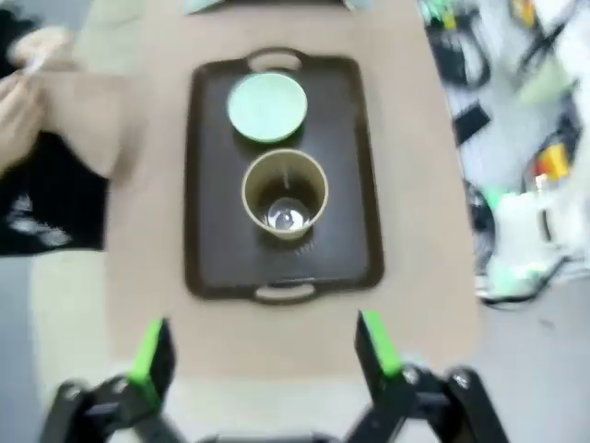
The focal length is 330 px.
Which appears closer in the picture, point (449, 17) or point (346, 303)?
point (346, 303)

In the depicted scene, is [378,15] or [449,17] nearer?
[378,15]

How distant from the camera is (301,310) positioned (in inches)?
18.73

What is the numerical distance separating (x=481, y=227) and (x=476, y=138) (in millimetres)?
217

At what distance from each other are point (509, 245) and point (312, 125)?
1.453 ft

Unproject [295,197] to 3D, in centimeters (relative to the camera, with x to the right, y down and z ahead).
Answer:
(1.1, -4.6, 49.5)

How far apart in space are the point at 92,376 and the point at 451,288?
5.052 feet

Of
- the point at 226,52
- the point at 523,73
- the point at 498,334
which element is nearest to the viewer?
the point at 226,52

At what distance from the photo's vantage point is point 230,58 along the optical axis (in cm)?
55.2

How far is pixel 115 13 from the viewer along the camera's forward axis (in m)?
1.638

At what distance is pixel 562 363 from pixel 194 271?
1.750 metres

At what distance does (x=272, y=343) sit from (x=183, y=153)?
1.037 ft

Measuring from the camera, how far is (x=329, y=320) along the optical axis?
0.471 m

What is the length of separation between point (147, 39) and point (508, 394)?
180.7cm

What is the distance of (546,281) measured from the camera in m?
0.551

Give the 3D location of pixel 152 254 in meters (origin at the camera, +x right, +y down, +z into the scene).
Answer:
(-0.212, 0.040, 0.495)

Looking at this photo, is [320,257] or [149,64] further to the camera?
[149,64]

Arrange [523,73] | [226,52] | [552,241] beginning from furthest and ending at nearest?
1. [523,73]
2. [226,52]
3. [552,241]

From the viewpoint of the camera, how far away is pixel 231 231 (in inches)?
19.50

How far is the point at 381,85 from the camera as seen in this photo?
1.762ft

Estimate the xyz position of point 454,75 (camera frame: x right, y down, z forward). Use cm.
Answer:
(40.2, -37.2, 68.6)

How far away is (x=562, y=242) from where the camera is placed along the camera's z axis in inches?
16.13

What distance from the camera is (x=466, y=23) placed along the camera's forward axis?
702 millimetres
